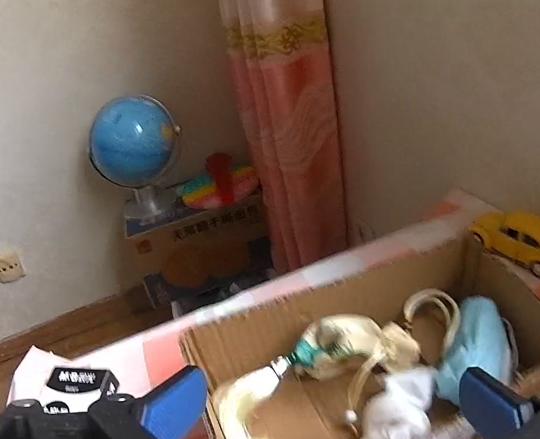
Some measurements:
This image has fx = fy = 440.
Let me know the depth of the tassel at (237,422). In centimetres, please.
24.2 centimetres

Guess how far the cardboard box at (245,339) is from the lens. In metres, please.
0.292 metres

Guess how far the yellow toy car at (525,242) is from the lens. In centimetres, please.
35.8 centimetres

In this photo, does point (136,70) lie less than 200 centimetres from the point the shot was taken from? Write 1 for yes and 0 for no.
1

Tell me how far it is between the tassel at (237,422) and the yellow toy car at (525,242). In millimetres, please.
304 millimetres

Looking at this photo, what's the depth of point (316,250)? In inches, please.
35.6 inches

